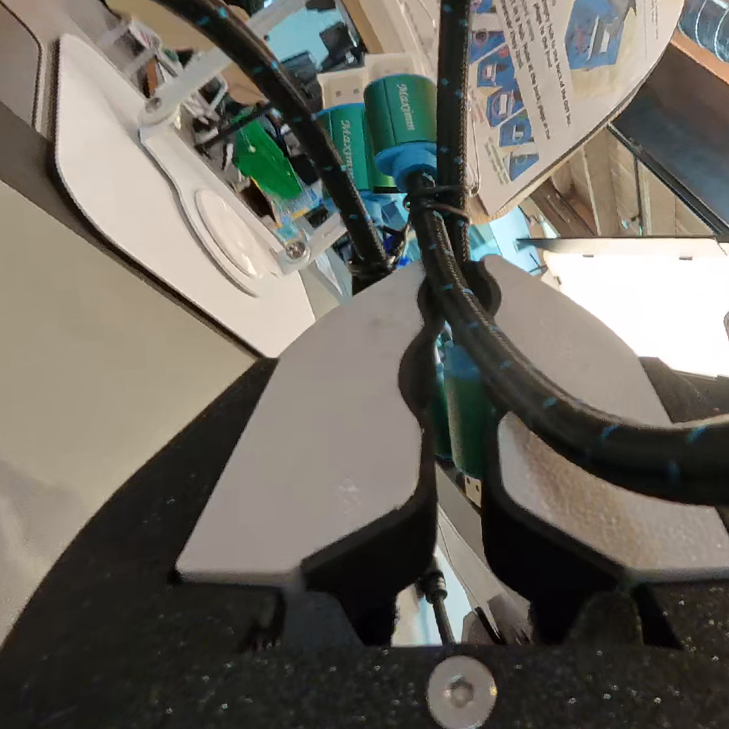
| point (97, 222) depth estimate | 0.244 meters |
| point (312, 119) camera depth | 0.117 meters |
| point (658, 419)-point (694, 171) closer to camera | point (658, 419) |
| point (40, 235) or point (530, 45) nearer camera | point (40, 235) |
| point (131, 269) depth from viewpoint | 0.258 meters |
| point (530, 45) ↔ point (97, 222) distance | 0.304 meters |
